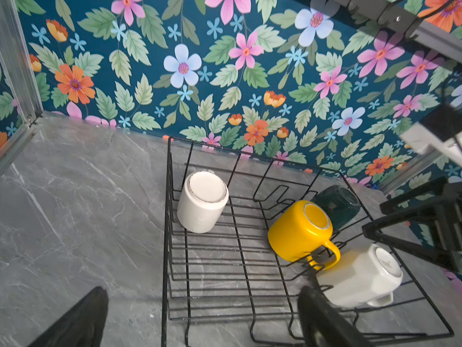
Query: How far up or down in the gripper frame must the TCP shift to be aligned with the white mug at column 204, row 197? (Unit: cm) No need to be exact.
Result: down by 9
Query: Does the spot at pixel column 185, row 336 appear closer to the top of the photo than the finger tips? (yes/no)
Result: No.
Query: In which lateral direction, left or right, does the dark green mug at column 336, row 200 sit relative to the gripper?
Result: right
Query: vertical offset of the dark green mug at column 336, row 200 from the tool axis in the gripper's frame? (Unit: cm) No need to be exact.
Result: down by 13
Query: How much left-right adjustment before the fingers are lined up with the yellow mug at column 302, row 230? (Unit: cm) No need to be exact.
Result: right by 17
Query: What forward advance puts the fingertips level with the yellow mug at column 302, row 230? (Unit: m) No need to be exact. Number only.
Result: 0.22
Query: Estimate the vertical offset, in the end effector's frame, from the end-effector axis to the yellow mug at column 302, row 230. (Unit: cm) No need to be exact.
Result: down by 14
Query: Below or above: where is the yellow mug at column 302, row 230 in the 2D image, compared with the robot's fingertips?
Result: Above.
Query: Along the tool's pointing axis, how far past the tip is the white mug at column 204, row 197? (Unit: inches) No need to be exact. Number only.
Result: 9
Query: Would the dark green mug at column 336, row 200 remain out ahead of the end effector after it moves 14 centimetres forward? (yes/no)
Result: Yes.
